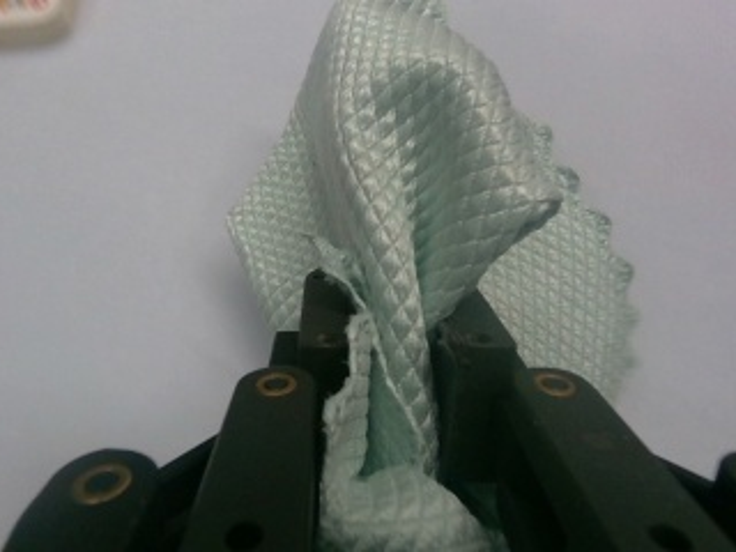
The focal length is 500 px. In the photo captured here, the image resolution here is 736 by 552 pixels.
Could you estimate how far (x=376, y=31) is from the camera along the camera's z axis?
9.0 cm

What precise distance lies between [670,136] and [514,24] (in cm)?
7.2

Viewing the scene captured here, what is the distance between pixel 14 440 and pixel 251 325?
0.071 metres

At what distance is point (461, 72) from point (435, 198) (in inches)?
0.83

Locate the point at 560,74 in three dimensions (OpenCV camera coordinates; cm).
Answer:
(7.0, -7.4, 18.7)

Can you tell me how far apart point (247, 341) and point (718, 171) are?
0.164m

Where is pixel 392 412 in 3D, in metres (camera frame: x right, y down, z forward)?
(0.004, 0.022, 0.081)

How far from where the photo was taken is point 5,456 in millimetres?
129

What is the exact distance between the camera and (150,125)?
0.571ft

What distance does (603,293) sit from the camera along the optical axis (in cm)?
12.8

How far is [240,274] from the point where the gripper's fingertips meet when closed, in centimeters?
5.8

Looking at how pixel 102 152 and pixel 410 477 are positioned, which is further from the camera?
pixel 102 152

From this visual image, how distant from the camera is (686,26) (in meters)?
0.198

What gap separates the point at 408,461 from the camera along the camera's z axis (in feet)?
0.265

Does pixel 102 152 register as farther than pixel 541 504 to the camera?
Yes

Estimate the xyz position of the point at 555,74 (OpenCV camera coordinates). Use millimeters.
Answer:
(68, -74, 187)

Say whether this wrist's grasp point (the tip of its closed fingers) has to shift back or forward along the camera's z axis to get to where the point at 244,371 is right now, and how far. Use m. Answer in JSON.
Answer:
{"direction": "forward", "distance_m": 0.029}

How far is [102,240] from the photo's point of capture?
15.6 centimetres

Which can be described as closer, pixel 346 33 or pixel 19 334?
pixel 346 33

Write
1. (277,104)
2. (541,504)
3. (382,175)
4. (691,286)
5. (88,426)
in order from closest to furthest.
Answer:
(541,504) → (382,175) → (88,426) → (691,286) → (277,104)

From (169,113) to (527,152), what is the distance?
0.141m

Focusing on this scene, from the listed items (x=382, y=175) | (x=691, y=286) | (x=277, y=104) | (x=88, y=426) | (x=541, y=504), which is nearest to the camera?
(x=541, y=504)

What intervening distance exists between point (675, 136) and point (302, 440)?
177 millimetres

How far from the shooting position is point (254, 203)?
0.118m

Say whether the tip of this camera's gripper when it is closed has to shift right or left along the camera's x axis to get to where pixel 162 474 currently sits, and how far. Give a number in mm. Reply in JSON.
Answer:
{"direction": "left", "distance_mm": 28}

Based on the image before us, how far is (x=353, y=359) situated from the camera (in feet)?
0.255

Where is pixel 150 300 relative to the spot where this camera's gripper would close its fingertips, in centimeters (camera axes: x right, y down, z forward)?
(-6.8, 0.1, 3.5)
